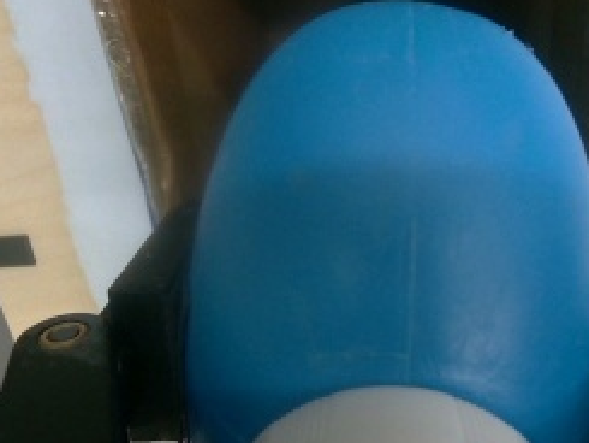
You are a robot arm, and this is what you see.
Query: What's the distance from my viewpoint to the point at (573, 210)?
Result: approx. 7.1 centimetres
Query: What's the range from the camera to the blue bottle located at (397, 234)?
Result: approx. 6.6 centimetres
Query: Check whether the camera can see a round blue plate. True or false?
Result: false
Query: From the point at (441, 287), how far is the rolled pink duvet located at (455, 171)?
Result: No rolled pink duvet in view, so I can't say.
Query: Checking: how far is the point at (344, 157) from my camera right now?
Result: approx. 6.9 centimetres
